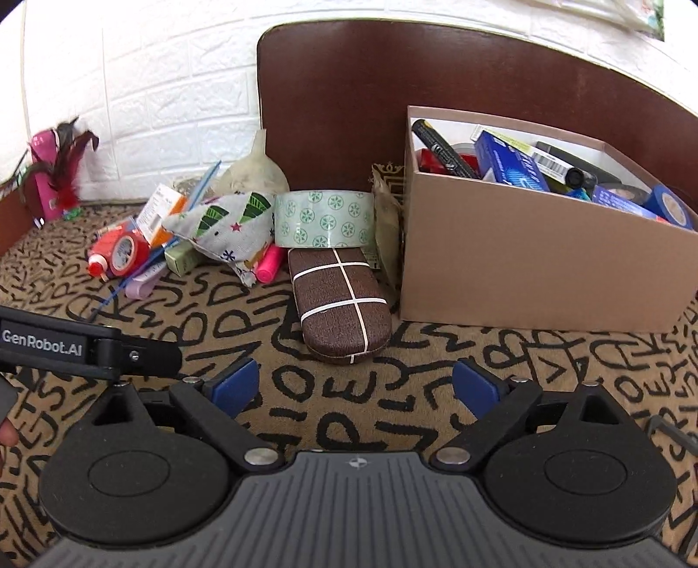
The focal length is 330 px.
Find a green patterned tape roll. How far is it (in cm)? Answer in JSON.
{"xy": [325, 219], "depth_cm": 25.6}
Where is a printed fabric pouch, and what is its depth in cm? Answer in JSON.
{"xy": [227, 227], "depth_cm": 26.8}
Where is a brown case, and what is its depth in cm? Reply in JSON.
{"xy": [340, 306], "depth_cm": 21.7}
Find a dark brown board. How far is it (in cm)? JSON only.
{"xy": [393, 109], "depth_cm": 39.3}
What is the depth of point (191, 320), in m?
0.25
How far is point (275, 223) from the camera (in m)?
0.28
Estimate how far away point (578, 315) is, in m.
0.23
